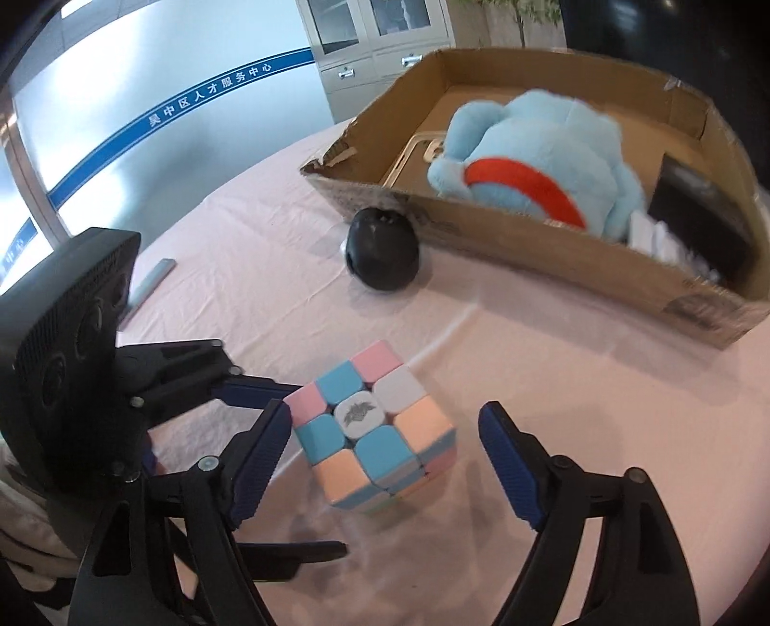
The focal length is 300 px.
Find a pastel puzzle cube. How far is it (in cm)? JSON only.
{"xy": [370, 429], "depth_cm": 10.8}
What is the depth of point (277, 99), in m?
1.166
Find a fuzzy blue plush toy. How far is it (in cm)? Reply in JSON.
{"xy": [541, 155], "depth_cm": 15.0}
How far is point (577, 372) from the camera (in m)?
0.155
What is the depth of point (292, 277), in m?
0.285
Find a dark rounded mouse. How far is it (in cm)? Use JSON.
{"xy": [383, 246], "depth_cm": 20.2}
